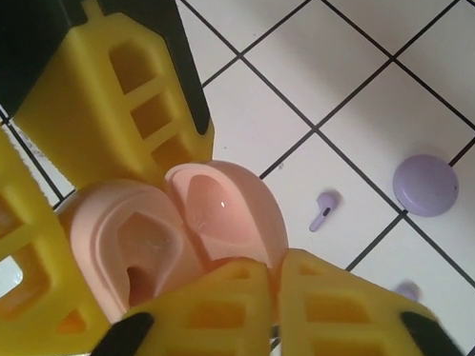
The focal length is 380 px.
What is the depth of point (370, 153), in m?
0.32
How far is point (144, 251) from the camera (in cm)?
7.9
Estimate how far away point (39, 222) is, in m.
0.06
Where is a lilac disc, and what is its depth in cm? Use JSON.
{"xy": [425, 185], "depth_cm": 28.9}
